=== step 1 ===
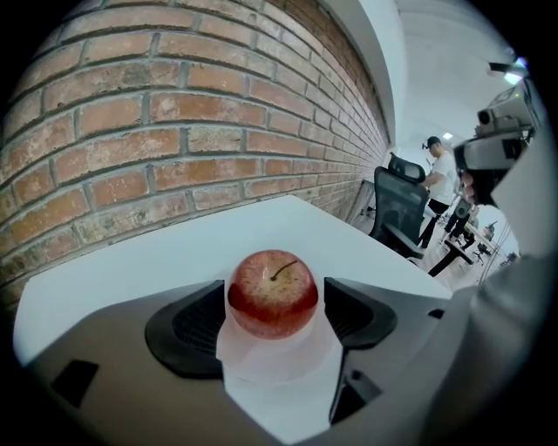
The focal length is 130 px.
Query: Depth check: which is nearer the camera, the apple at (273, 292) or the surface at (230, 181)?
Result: the apple at (273, 292)
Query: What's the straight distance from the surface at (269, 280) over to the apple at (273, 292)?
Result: 0.8 cm
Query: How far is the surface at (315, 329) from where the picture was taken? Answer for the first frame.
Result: 12.8 cm
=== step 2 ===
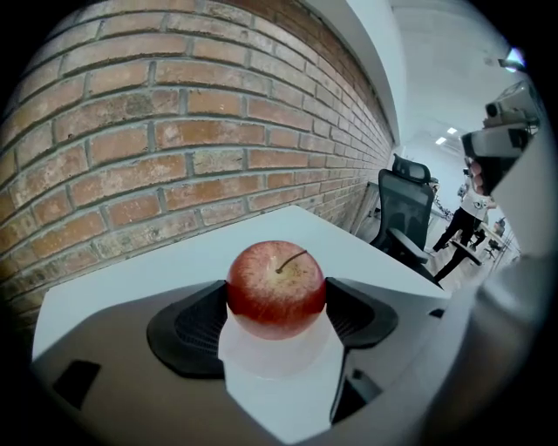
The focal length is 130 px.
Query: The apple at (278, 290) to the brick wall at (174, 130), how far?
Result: 27.7 cm
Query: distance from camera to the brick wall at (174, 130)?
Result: 16.3 cm
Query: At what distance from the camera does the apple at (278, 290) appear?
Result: 6.7 cm
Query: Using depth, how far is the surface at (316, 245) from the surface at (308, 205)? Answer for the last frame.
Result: 28.9 cm
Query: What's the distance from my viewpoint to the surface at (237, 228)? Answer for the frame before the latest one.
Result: 25.5 cm
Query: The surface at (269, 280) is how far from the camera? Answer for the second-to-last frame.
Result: 7.6 cm
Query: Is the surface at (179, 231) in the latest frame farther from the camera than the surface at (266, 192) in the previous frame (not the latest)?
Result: nope
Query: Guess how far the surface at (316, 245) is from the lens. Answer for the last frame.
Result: 28.9 cm
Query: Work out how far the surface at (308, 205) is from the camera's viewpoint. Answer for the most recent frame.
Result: 54.9 cm
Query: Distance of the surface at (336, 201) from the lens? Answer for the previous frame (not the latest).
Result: 87.1 cm
